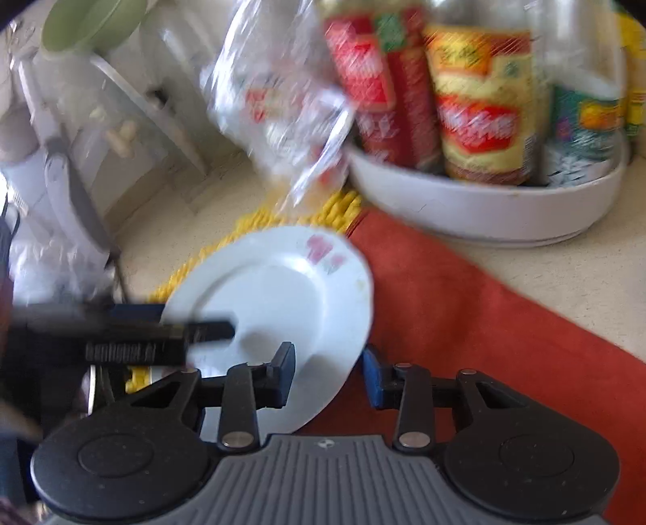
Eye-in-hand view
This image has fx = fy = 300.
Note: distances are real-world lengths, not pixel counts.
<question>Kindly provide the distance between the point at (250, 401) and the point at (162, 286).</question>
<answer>Best guess: 23.8 cm.</answer>
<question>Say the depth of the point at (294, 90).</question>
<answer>Its depth is about 16.2 cm.</answer>
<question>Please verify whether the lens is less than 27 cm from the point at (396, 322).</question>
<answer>Yes</answer>
